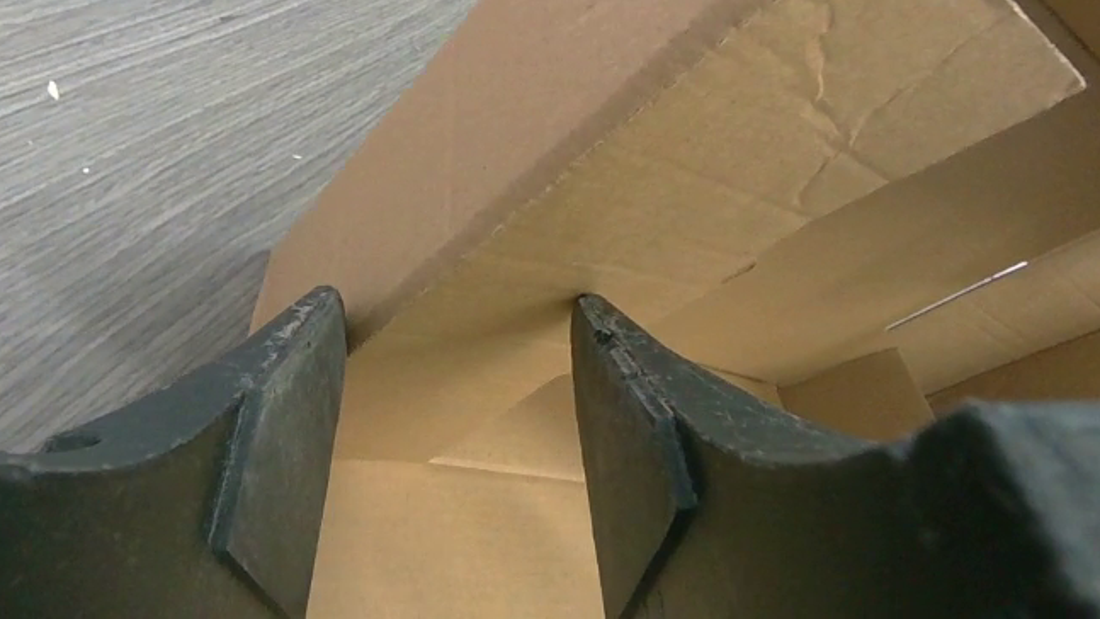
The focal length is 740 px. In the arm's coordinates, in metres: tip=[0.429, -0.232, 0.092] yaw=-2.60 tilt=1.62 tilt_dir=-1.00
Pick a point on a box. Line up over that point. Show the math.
Box: pixel (755, 124)
Where the gripper would land: (454, 303)
Gap right in the picture: about 0.008 m
Gap up in the picture: about -0.007 m, ignoring height (the point only appears above the landing spot because of the viewpoint)
Picture right, in the arm's axes = (cos(yaw), sin(yaw)) = (cos(-2.60), sin(-2.60)) = (-0.857, -0.516)
Picture up, in the arm's axes = (-sin(yaw), cos(yaw)) = (0.516, -0.857)
Move = gap right * picture right + gap up * picture up = 0.008 * (-0.857, -0.516) + (-0.007) * (0.516, -0.857) = (-0.010, 0.002) m
New position = tip + move = (0.429, -0.232) + (-0.010, 0.002) = (0.419, -0.230) m
Length of the move = sqrt((-0.010)^2 + 0.002^2) = 0.010 m
Already lined up (within 0.02 m)? 0.010 < 0.02, so yes
